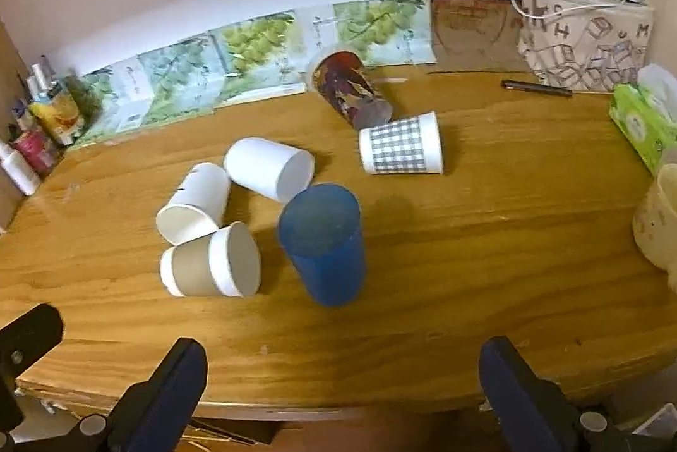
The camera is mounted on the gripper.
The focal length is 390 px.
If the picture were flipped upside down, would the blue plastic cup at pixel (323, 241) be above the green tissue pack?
yes
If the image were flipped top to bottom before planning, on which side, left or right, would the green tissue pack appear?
right
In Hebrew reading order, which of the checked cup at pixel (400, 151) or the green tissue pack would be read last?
the checked cup
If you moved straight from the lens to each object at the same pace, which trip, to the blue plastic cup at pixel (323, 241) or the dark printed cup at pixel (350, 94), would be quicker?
the blue plastic cup
